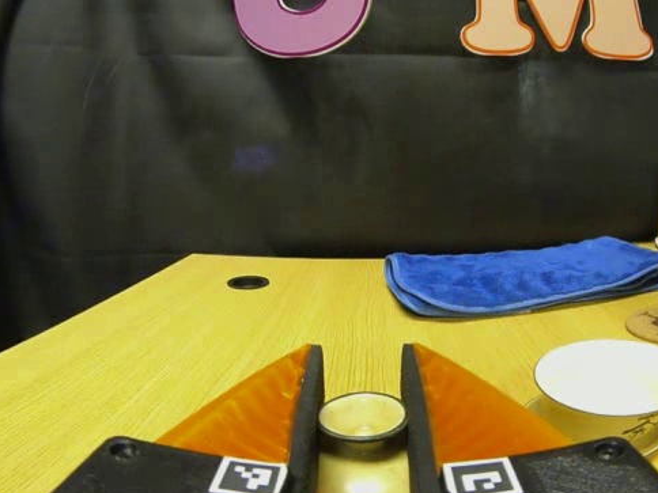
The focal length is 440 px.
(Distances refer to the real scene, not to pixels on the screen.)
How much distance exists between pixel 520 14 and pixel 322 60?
1.059 feet

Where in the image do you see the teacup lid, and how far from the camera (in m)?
(362, 489), 0.093 m

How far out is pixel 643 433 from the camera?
0.162 meters

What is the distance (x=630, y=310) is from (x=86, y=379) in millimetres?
510

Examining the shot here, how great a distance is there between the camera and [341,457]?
0.342 feet

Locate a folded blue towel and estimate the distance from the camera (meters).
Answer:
(522, 273), 0.463 meters

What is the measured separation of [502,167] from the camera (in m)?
0.614

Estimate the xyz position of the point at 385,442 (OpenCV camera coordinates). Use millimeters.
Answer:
(13, 59, 104)

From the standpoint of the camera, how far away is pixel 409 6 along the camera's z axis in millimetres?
549

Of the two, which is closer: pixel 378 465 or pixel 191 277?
pixel 378 465

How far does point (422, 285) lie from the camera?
1.527ft

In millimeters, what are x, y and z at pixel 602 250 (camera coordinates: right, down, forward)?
(369, 23, 512)

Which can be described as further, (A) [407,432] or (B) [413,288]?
(B) [413,288]

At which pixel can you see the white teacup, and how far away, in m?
(615,378), 0.184 m

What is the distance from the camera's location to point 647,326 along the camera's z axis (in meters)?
0.329

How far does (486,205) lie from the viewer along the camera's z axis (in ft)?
2.093

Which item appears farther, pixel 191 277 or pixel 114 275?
pixel 114 275

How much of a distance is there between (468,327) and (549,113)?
0.412m

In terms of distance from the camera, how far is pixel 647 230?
612mm

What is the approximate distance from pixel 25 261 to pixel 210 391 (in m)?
0.512

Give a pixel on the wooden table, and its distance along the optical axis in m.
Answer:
(148, 356), 0.351 m
